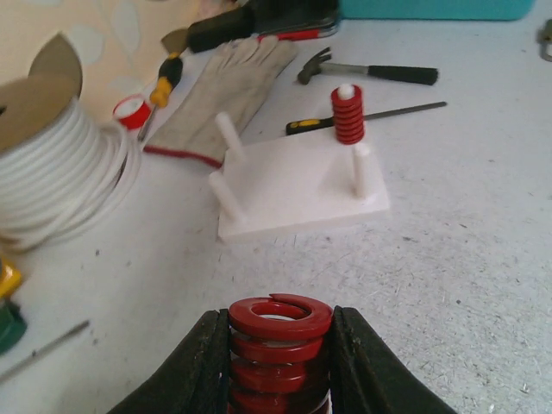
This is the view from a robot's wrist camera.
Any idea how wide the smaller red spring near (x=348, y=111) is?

Probably around 1.1 inches.

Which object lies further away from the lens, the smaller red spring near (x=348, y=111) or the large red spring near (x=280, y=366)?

My answer is the smaller red spring.

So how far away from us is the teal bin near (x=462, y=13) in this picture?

Depth: 17.0 inches.

